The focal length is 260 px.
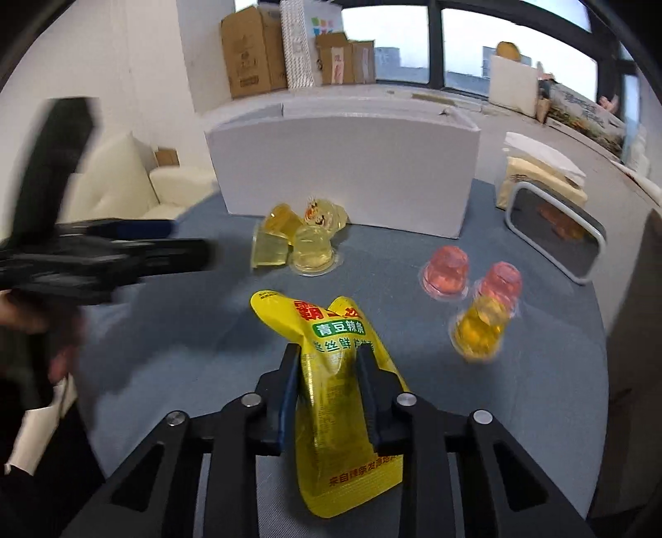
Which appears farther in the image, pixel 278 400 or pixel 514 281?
pixel 514 281

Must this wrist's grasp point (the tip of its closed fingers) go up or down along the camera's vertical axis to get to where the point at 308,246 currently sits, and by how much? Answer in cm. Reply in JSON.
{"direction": "up", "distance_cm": 7.0}

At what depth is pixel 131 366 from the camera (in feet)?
0.531

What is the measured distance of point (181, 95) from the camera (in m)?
0.641

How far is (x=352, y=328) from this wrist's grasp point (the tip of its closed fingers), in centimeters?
2.0

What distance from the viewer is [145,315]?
0.201 m

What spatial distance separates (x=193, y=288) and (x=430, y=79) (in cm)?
106.8

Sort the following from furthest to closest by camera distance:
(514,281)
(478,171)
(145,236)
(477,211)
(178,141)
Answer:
1. (178,141)
2. (478,171)
3. (477,211)
4. (145,236)
5. (514,281)

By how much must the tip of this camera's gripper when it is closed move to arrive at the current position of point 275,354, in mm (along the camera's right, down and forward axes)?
(-36, 11, 40)

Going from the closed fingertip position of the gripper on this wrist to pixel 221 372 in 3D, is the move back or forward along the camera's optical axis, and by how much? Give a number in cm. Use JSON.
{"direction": "forward", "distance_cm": 3.1}

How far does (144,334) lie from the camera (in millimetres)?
185

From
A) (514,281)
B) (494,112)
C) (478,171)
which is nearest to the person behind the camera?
(514,281)

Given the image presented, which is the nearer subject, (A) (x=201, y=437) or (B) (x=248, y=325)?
(A) (x=201, y=437)

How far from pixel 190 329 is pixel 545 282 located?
34.0cm

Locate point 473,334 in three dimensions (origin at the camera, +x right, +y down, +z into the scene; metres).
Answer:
(0.100, 0.033, 0.150)

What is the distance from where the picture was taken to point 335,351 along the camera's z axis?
0.374 feet

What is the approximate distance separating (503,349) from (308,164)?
9.33 inches

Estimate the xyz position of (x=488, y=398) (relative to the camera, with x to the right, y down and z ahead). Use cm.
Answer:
(10.7, 7.4, 13.0)

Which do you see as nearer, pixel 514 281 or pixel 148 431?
pixel 148 431

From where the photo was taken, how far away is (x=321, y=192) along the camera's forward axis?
250mm

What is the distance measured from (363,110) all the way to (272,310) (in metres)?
0.368

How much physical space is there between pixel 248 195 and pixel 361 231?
139 millimetres

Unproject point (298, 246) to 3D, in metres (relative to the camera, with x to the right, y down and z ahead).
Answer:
(-0.025, -0.034, 0.221)

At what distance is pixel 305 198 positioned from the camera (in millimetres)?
261

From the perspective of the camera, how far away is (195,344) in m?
0.177

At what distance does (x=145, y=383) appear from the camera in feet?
0.500

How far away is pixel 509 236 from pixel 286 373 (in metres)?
0.294
